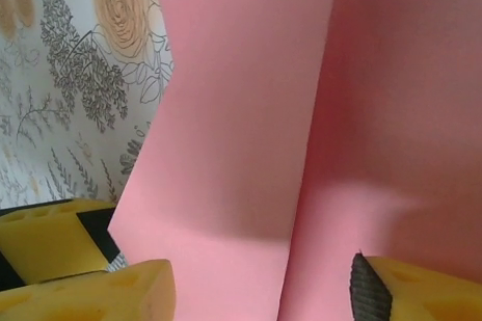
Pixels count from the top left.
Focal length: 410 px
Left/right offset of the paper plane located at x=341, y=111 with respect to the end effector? Maybe 1.8 centimeters right.
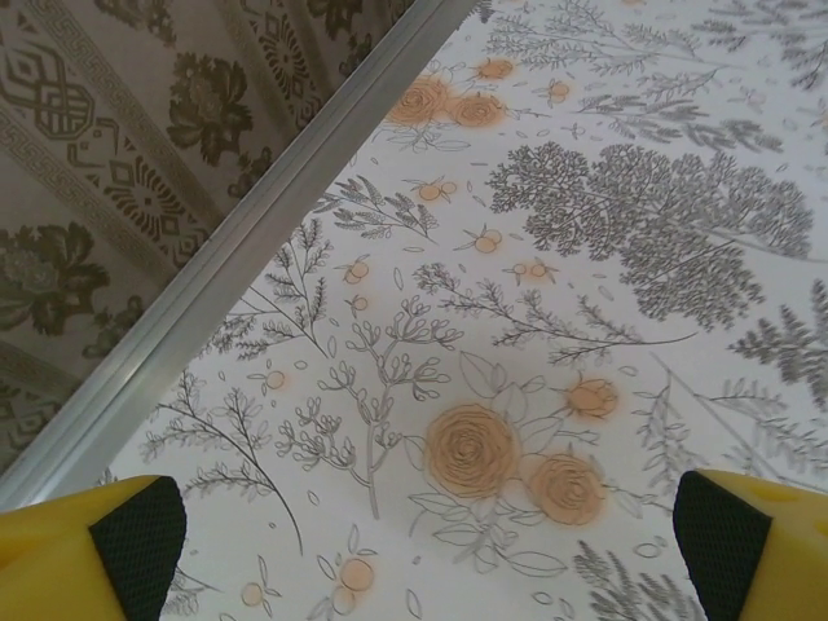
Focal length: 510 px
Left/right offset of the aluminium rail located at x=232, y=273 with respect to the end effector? Maybe 10.8 centimeters left.
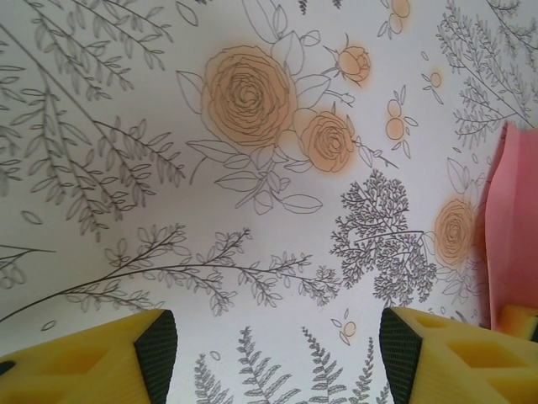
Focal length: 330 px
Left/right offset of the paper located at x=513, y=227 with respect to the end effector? Maybe 16.4 centimeters right.
